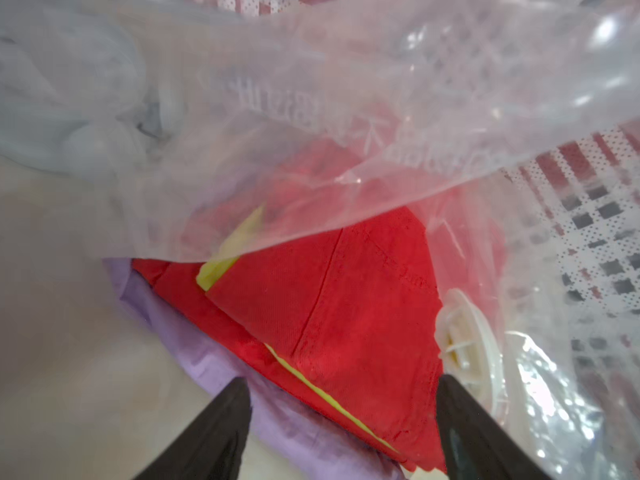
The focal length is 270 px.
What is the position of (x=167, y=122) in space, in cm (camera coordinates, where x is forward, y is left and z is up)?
(23.2, 12.4, 9.1)

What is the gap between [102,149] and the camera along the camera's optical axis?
0.650 ft

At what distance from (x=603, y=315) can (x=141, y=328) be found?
2.068 ft

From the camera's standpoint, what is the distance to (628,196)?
0.358 metres

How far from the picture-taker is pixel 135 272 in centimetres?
18.8

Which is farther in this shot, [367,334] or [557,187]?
[557,187]

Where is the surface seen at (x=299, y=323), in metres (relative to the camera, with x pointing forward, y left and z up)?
(0.185, 0.013, -0.053)

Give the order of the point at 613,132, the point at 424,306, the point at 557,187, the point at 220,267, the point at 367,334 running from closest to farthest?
the point at 220,267 → the point at 367,334 → the point at 424,306 → the point at 613,132 → the point at 557,187

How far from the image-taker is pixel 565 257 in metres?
0.428

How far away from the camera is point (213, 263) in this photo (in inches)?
7.22

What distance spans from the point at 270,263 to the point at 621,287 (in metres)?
0.547

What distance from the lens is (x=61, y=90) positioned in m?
0.191

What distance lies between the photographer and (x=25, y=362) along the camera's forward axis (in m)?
0.174

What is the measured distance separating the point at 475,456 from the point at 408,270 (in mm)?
184

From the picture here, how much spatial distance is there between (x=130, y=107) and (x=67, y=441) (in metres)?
0.202

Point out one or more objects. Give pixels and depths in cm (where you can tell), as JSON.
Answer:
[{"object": "red trousers", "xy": [349, 291], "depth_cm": 20.8}, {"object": "white valve cap", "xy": [465, 332]}]

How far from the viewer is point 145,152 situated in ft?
0.722

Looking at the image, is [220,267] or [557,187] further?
[557,187]
